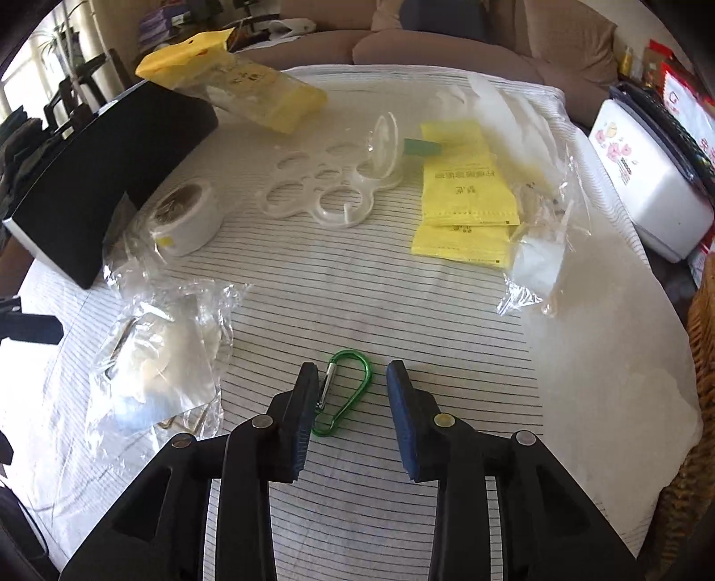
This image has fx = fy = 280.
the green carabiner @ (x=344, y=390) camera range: 124 millimetres
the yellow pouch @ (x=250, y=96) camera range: 211 millimetres
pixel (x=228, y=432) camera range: 116 millimetres
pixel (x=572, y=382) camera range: 102 millimetres
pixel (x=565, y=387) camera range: 103 millimetres
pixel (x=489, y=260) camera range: 134 millimetres
